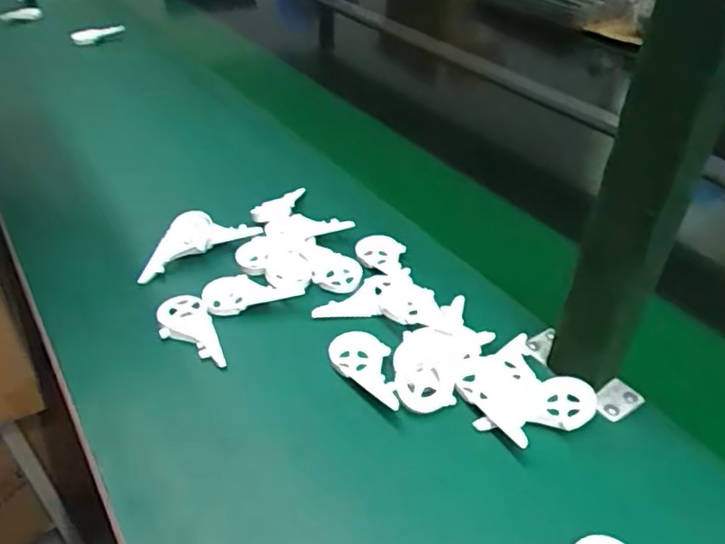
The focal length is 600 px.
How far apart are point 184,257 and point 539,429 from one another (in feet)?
1.224

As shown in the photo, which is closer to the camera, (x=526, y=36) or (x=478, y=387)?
(x=478, y=387)

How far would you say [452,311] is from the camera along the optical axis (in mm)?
544

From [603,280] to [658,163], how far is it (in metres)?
0.094

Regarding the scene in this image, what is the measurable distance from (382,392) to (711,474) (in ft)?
0.819

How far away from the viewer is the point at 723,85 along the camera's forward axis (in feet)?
1.092

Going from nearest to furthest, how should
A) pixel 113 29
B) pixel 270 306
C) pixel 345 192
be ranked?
pixel 270 306 < pixel 345 192 < pixel 113 29

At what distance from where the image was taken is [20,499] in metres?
0.964

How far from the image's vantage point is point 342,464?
453 millimetres

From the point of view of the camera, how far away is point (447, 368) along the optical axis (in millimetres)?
492

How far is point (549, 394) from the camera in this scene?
0.487 metres

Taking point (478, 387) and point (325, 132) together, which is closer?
point (478, 387)

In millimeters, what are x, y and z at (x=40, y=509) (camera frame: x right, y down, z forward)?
(-538, 396, 1004)

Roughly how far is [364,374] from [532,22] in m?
1.136

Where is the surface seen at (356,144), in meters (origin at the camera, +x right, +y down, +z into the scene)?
(-0.011, -0.250, 1.181)

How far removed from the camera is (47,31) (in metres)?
1.121

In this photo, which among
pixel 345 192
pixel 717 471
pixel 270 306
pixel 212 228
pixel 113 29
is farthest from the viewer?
pixel 113 29

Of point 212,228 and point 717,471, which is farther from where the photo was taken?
point 212,228

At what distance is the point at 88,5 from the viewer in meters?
1.219

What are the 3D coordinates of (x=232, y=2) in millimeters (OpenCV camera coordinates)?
(-387, -800, 1786)

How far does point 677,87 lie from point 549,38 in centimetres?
110.9

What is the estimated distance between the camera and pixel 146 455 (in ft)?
1.469

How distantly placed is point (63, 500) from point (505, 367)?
2.953 feet
